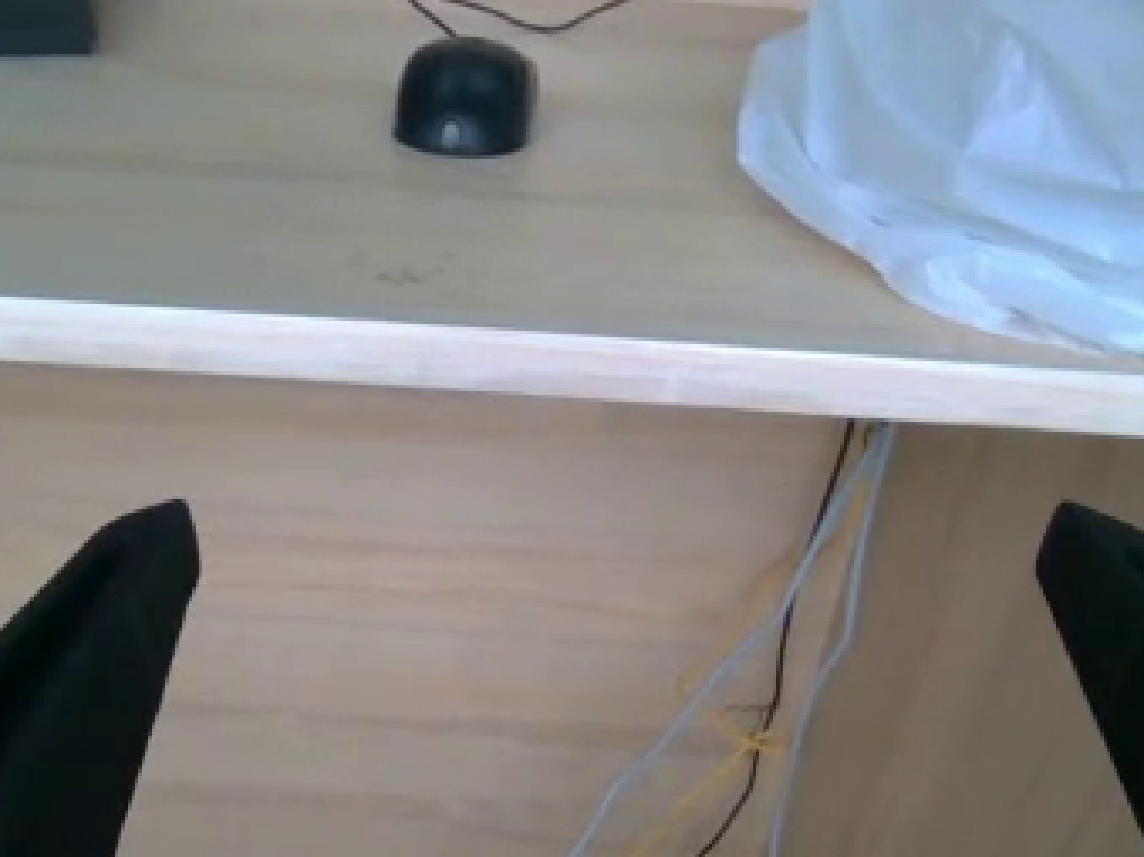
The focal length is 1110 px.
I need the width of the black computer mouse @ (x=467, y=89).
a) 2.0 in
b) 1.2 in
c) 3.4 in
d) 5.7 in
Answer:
a) 2.0 in
